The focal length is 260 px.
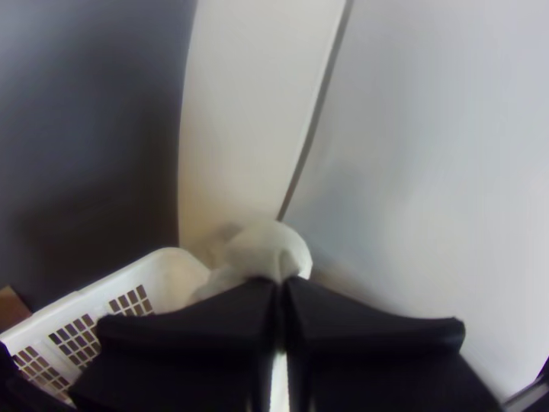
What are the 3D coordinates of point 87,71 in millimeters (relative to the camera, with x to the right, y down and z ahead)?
(-546, -394, 547)

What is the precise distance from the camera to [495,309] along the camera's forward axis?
353 mm

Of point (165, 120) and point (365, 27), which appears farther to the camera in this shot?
point (165, 120)

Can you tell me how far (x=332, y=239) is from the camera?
0.595m

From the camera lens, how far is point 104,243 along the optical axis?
90.1 cm

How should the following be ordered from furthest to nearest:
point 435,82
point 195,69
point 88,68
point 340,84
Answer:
point 195,69 → point 88,68 → point 340,84 → point 435,82

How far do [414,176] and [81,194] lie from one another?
962mm

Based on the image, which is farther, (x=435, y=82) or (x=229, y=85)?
(x=229, y=85)

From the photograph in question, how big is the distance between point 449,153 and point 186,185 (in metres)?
0.931

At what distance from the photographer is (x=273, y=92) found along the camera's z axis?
1.959 feet

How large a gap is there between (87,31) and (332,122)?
720 millimetres

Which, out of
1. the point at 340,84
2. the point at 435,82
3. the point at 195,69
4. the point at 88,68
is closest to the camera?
the point at 435,82

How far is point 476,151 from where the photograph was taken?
1.087ft

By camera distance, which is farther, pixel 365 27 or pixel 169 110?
pixel 169 110

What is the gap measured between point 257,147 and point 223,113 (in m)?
0.174

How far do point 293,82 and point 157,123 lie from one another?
1.879 feet

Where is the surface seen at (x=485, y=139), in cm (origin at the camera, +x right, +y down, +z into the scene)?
(34.0, -11.1, 31.5)

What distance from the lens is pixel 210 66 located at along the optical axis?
0.736 m

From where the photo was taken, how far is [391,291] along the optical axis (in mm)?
515

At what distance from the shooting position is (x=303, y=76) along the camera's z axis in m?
0.525

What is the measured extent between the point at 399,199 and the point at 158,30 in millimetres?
860

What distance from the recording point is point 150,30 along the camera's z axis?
63.9 centimetres

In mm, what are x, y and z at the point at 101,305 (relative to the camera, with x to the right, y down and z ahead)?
(-319, 181, 383)
